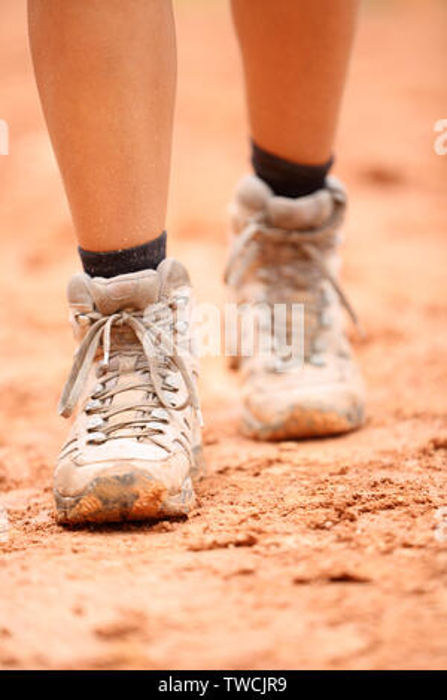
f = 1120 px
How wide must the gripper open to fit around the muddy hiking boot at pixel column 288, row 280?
4.1 in

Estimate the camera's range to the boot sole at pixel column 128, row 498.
30.0 in

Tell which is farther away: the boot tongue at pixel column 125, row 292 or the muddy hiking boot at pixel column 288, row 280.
The muddy hiking boot

